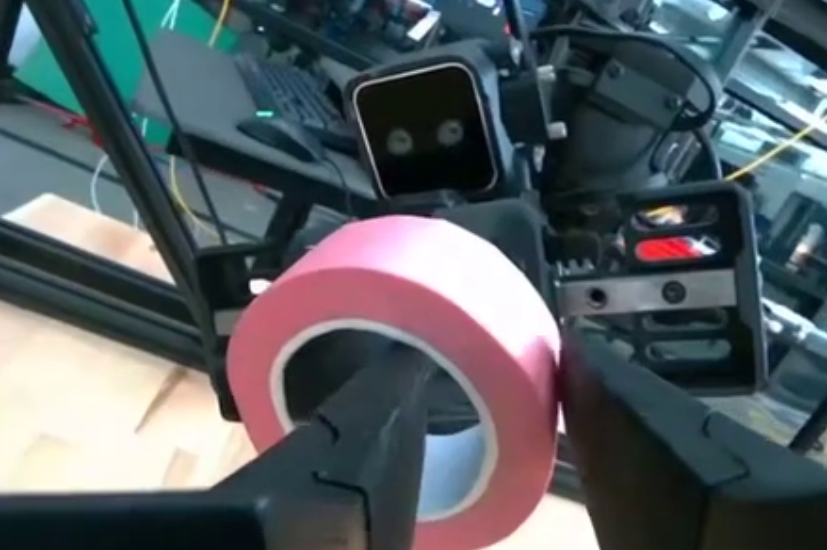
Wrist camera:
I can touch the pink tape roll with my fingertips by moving 1.7 cm to the left, 2.0 cm up and 1.3 cm back.
